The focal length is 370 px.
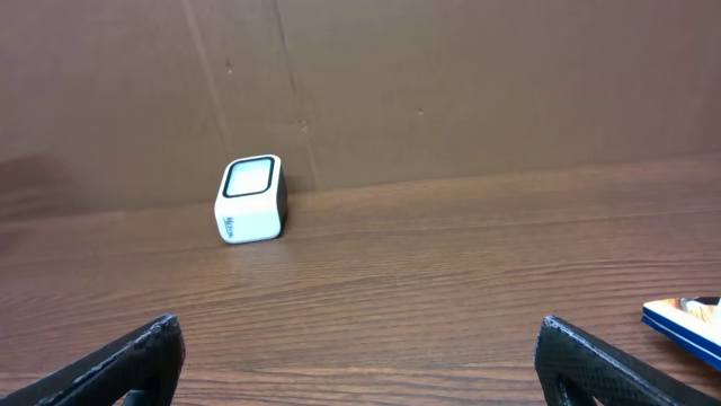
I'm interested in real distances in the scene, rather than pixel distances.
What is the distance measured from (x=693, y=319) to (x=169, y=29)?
2.322 feet

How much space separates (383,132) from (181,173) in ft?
1.256

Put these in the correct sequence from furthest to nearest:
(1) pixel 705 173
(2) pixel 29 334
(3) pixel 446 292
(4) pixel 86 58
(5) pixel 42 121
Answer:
(5) pixel 42 121 > (4) pixel 86 58 > (1) pixel 705 173 > (2) pixel 29 334 > (3) pixel 446 292

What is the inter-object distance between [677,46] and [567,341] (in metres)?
0.627

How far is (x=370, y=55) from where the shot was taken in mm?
553

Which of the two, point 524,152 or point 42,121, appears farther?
point 42,121

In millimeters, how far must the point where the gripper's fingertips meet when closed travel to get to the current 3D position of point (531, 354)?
256

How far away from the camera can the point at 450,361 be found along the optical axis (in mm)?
297

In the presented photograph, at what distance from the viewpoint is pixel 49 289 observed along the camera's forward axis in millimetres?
496

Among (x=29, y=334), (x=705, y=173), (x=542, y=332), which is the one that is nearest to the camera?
(x=542, y=332)

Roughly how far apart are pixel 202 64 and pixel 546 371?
0.636 m

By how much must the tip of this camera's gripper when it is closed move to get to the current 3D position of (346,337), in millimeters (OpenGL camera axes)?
(-10, -91, -242)

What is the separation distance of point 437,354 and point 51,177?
81.0 centimetres

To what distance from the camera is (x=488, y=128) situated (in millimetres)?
579

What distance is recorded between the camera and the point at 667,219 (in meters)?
0.422

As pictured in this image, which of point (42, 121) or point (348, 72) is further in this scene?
point (42, 121)

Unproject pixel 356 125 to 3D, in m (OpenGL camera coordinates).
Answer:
(-0.001, 0.125, -0.602)

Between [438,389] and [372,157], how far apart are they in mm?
411

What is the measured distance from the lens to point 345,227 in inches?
20.61

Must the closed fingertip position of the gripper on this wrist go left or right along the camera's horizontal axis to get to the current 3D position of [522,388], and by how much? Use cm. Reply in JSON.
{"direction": "right", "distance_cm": 12.1}

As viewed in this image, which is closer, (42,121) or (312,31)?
(312,31)

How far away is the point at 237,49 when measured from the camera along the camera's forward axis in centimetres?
57.0

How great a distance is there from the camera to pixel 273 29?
0.553 meters

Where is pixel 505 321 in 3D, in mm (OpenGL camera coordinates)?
(132, -107, -324)

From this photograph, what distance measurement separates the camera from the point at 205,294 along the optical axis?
1.408ft

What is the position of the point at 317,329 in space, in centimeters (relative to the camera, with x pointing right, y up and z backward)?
(-3.9, -12.3, -35.1)

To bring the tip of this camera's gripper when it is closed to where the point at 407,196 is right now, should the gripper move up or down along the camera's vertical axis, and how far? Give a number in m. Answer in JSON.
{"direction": "up", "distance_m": 0.042}
